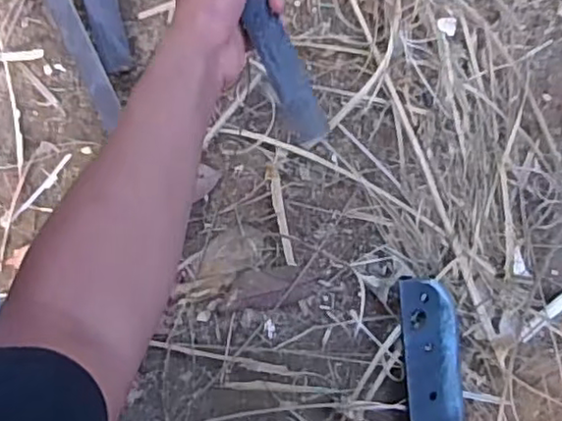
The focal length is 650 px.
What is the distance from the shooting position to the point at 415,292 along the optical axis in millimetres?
662

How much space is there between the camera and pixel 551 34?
717 mm

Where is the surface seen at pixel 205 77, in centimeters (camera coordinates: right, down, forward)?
(-5.3, -9.2, 46.4)

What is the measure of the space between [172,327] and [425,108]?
34.8 centimetres

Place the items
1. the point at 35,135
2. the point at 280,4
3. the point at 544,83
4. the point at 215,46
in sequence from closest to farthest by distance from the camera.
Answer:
1. the point at 215,46
2. the point at 280,4
3. the point at 35,135
4. the point at 544,83

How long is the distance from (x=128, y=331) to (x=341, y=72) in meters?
0.42

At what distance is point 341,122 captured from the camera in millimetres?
695

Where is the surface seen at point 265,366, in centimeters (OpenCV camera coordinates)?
(-1.6, 16.4, 66.2)

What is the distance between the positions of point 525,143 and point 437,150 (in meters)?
0.10

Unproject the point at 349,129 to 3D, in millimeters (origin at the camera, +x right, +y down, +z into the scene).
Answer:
(72, -83, 692)

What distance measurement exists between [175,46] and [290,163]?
0.26 m

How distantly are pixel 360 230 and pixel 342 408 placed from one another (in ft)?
0.62

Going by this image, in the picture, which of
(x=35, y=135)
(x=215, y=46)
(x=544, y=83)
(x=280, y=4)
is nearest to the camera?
(x=215, y=46)

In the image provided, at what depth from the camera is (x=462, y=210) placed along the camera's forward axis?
67.8 centimetres

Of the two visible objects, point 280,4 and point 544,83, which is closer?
point 280,4

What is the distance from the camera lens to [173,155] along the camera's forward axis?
42.2 centimetres

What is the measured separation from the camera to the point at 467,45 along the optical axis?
0.69 meters

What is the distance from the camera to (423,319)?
2.182 feet

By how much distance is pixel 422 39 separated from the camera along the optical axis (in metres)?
0.68

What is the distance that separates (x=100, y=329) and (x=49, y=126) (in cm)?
36.8

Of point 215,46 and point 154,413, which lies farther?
point 154,413

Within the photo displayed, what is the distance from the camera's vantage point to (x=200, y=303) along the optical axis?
2.172ft

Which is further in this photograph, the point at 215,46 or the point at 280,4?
the point at 280,4
